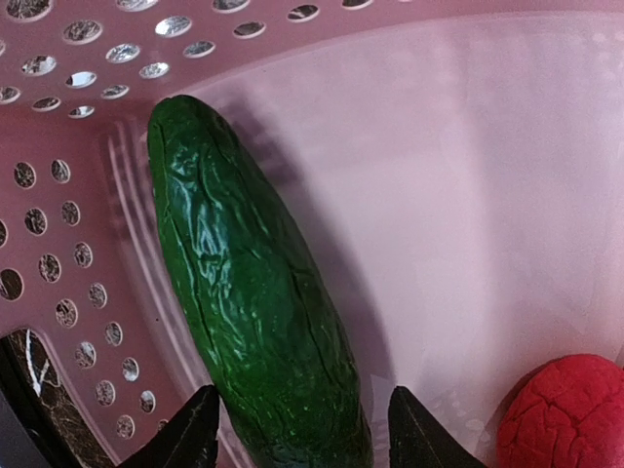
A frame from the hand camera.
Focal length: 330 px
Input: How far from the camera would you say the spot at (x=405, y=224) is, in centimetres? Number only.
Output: 10.4
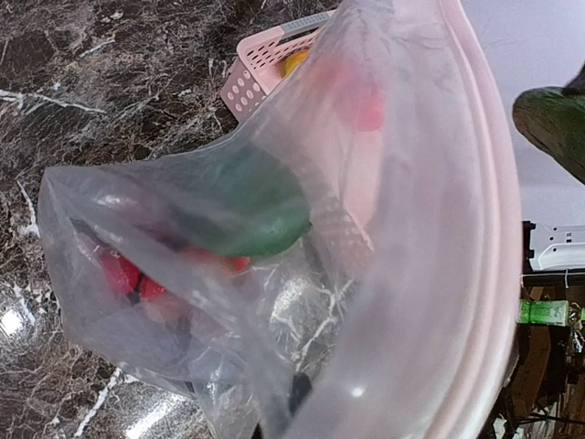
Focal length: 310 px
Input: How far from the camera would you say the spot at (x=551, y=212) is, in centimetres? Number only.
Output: 53.6
